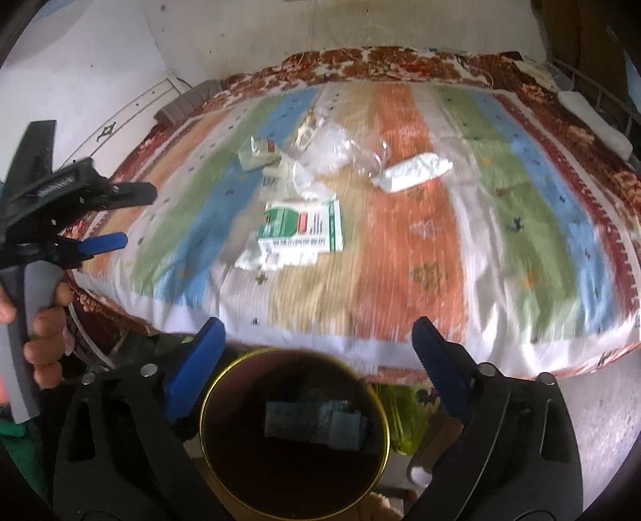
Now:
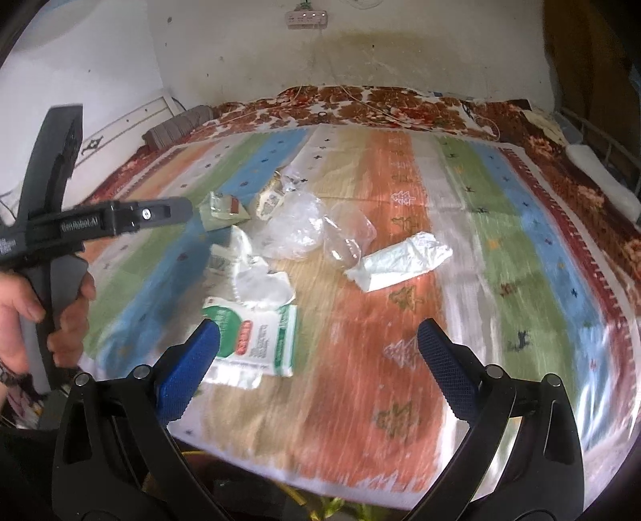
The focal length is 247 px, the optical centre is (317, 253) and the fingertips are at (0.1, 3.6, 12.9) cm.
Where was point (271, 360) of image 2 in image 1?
[327, 234]
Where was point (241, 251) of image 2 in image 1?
[291, 167]
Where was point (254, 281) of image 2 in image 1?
[304, 185]
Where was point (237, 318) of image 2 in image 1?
[294, 212]
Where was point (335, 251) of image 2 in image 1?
[361, 166]
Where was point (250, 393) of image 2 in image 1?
[310, 269]
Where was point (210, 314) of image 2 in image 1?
[271, 215]
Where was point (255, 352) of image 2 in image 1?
[314, 230]
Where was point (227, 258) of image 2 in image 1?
[278, 175]
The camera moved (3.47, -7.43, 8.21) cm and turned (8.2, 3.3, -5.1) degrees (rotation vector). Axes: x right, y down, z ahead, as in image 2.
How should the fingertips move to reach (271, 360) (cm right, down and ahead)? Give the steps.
Same point in image 1: (327, 234)
Lens distortion: too large to triangulate
Estimated depth ≈ 19.5 cm
Right of the camera ≈ -4.0 cm
Down from the camera ≈ 9.2 cm
Offset = (right, down, depth) - fingertips = (-4.0, 9.2, 19.5) - (0.1, 3.6, 12.9) = (-4.1, 5.6, 6.6) cm
If I closed now, would that point be between the fingertips? no
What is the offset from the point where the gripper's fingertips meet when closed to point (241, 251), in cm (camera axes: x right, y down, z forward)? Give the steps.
Same point in image 1: (291, 167)
Lens distortion: too large to triangulate
Estimated depth ≈ 25.5 cm
Right of the camera ≈ -8.1 cm
Down from the camera ≈ -0.2 cm
Offset = (right, down, depth) - fingertips = (-8.1, -0.2, 25.5) - (0.1, 3.6, 12.9) = (-8.2, -3.8, 12.6) cm
If I closed now, would that point be between the fingertips? no
